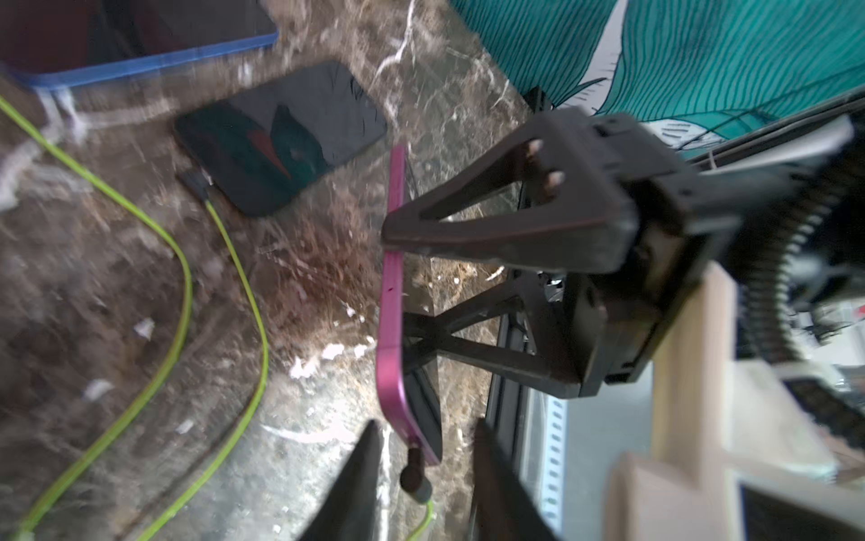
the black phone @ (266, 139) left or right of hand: left
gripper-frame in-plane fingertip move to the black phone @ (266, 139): 10.9 centimeters left, 6.4 centimeters up
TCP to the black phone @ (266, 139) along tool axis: 15.9 centimeters
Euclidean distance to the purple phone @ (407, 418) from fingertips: 0.9 centimeters
